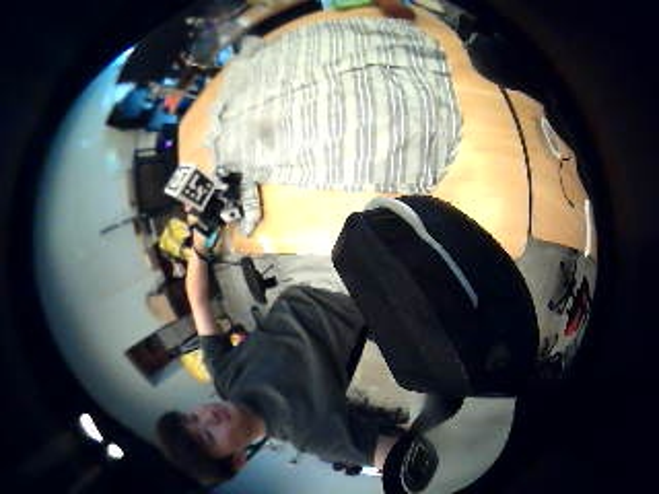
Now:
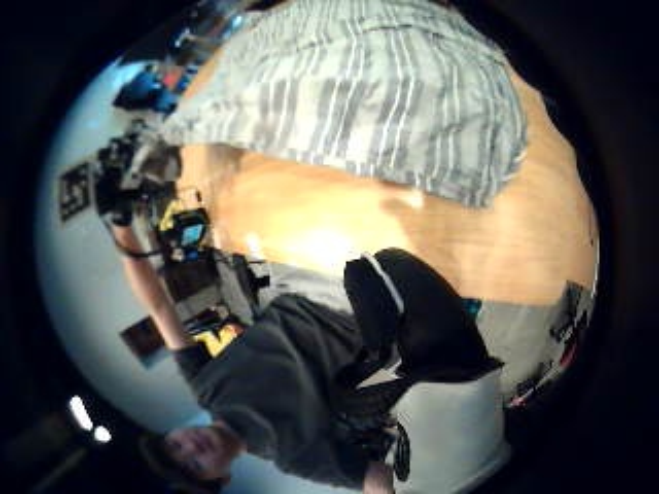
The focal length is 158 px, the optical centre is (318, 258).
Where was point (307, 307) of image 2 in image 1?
[311, 294]
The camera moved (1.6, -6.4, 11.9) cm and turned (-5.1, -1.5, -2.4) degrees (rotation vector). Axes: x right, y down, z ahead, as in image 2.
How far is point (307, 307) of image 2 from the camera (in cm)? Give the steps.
Match in image 1: (311, 294)
Lens distortion: small
Without the rotation = (311, 294) rotated by (5.1, 1.5, 2.4) degrees = (314, 279)
Parallax in y = 279 − 307 = -28 px
Pixels from centre = 279 − 258 = 21 px
Depth = (focal length × move down − pixels from centre × move ahead) ÷ parallax = (158 × (-6.4) − 21 × 11.9) ÷ (-28) = (-1011.2 − 249.9) ÷ (-28) = -1261.1 ÷ (-28) = 45.0 cm
